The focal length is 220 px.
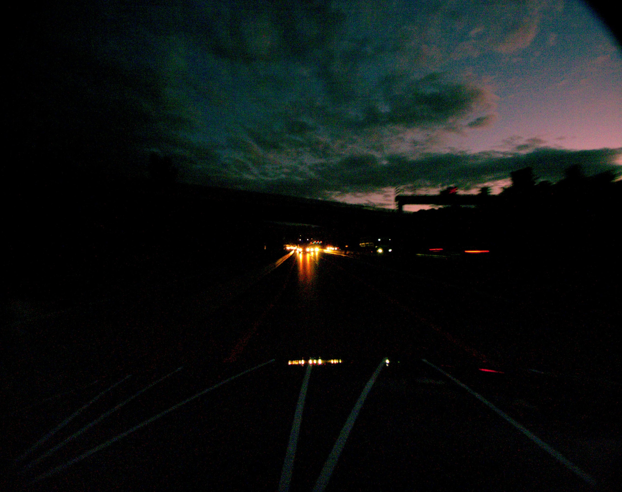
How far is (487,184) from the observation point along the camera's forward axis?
918 inches

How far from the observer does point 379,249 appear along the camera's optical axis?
43822mm

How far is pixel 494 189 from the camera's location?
23.5 m

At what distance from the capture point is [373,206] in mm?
37547

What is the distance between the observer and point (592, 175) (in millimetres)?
29518

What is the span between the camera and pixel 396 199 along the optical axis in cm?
2409

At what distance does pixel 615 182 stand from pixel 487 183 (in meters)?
21.3

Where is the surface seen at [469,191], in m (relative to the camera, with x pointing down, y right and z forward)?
(-6.15, 16.98, 23.58)

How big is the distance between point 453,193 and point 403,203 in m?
5.34

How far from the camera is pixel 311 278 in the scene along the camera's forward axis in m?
11.3

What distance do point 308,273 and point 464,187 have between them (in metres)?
20.4

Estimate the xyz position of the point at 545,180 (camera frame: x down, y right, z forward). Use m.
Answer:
(-14.15, 49.05, 45.86)

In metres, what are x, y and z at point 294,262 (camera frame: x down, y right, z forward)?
(1.44, -1.83, 22.04)

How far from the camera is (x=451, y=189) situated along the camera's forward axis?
23.3 meters

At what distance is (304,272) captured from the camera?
13.5 metres

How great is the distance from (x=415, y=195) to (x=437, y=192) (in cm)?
228
